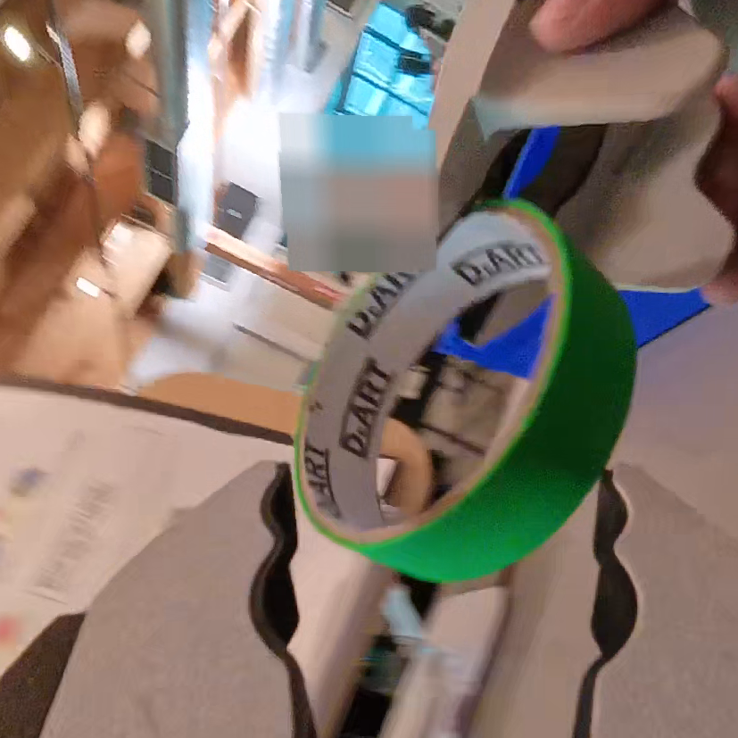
Input: what is distance of the spot at pixel (19, 128) to the camera
Use centimetres. Roughly is fine.
Output: 511 cm
Input: Kindly provide the distance between the spot at pixel (538, 371) and the spot at pixel (194, 46). Use centimetres. Roughly is fine.
Output: 561 cm
Input: Which is further into the scene, the spot at pixel (538, 371) or the spot at pixel (369, 675)?
Output: the spot at pixel (369, 675)
Input: What depth would a depth sensor at the camera report for the spot at pixel (613, 313) (centimetres)? Roughly is fine.
Output: 13 cm
Input: Would you say the spot at pixel (72, 580) is behind the spot at pixel (43, 446), depth-wise, from the camera's view? (yes/no)
Output: no
Input: Depth reading at the spot at pixel (194, 46) (centimetres)? Roughly is fine.
Output: 529 cm
